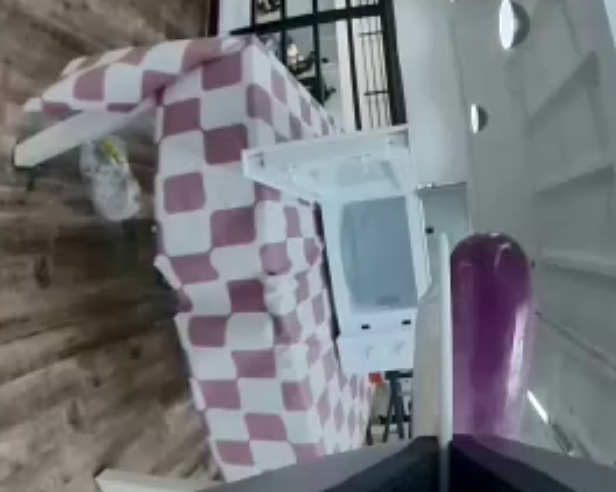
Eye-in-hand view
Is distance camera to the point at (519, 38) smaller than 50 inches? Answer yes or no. no
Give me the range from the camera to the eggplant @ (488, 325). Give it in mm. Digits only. 118
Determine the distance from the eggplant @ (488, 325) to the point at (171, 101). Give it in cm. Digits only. 71
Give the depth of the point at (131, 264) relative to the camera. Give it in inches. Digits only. 53
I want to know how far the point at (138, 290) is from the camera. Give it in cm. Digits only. 136
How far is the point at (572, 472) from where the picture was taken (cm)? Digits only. 6
